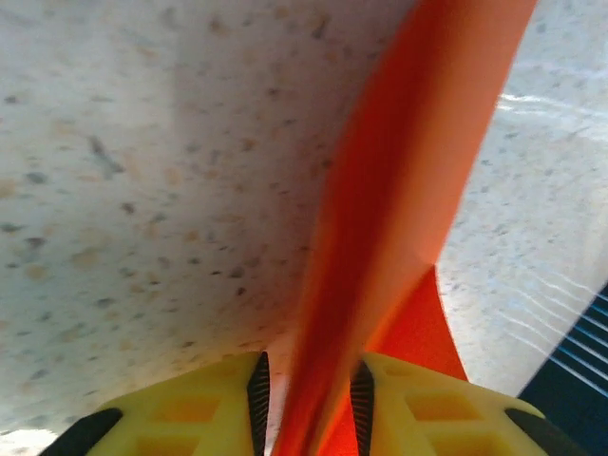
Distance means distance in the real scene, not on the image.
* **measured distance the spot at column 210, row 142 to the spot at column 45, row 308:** 3.9 centimetres
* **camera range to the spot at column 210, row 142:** 6.5 centimetres
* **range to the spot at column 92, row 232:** 6.0 centimetres
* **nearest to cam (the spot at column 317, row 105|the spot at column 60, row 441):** The spot at column 60, row 441
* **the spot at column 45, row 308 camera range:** 6.1 centimetres
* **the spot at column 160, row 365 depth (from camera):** 8.2 centimetres
